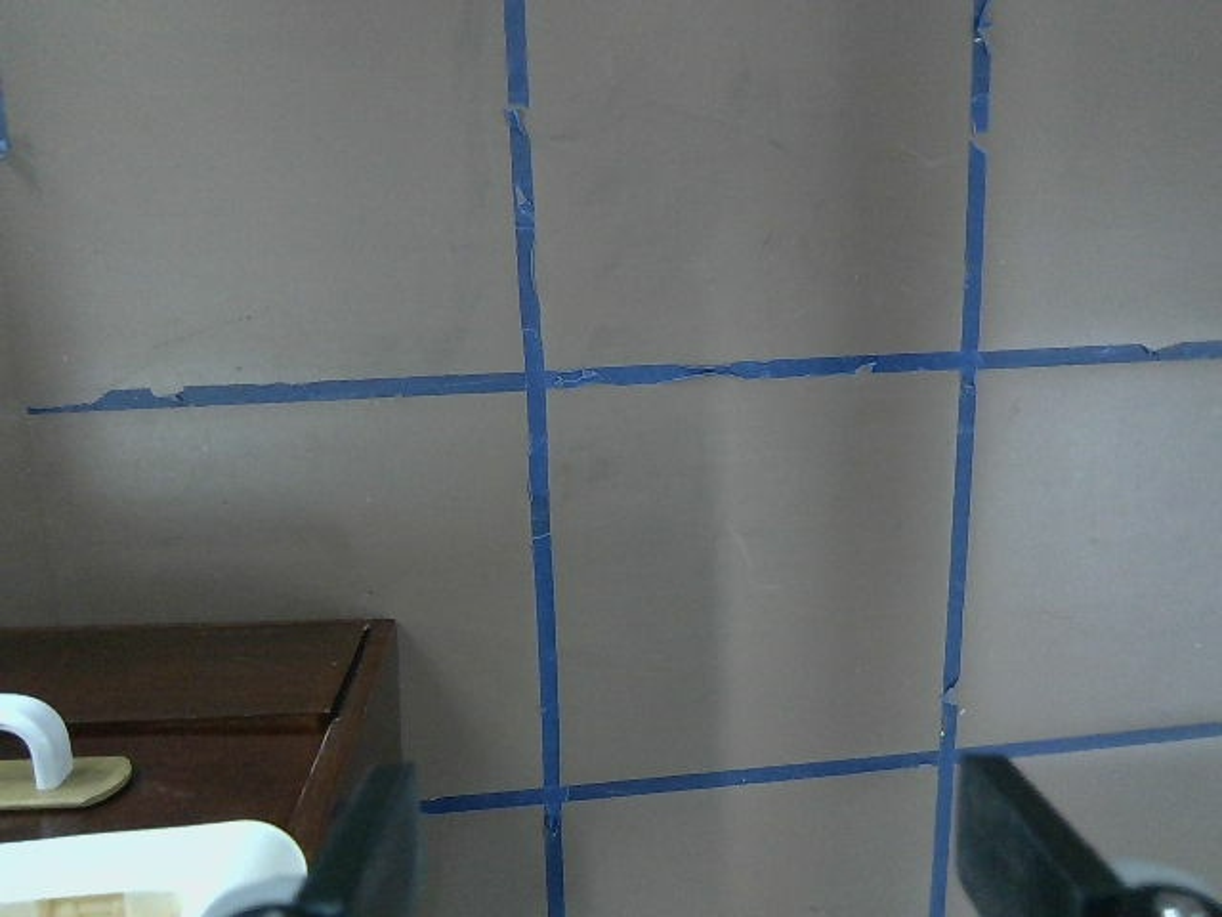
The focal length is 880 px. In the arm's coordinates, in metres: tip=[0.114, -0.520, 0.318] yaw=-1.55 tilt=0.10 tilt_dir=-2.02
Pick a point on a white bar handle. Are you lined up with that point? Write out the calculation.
White bar handle: pixel (27, 717)
Where the gripper would land: (583, 485)
Gap right in the picture ≈ -0.205 m
Gap up in the picture ≈ -0.049 m
Picture right, in the arm's axes = (cos(yaw), sin(yaw)) = (cos(-1.55), sin(-1.55)) = (0.021, -1.000)
Picture up, in the arm's axes = (-sin(yaw), cos(yaw)) = (1.000, 0.021)
Move = gap right * picture right + gap up * picture up = -0.205 * (0.021, -1.000) + (-0.049) * (1.000, 0.021) = (-0.053, 0.204) m
Goal = tip + move = (0.114, -0.520) + (-0.053, 0.204) = (0.061, -0.316) m
Distance to move = sqrt((-0.053)^2 + 0.204^2) = 0.211 m
Lined up (within 0.02 m)? 0.211 >= 0.02, so no
